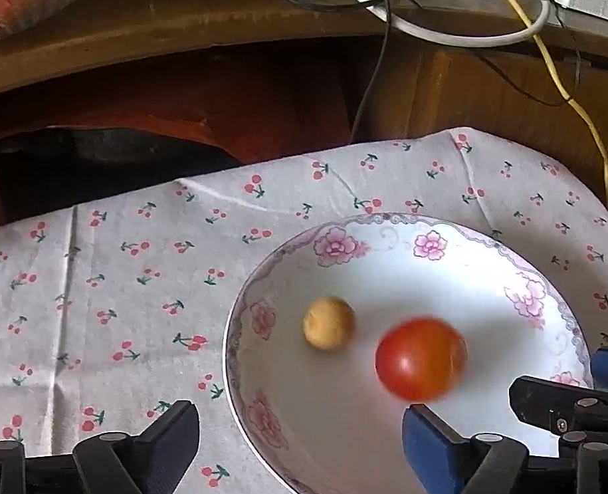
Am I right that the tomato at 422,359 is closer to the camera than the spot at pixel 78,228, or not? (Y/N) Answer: Y
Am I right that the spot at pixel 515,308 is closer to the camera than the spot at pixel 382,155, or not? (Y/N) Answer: Y
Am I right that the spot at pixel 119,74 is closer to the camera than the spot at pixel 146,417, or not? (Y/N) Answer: N
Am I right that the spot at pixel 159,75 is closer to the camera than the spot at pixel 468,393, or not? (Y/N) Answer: N
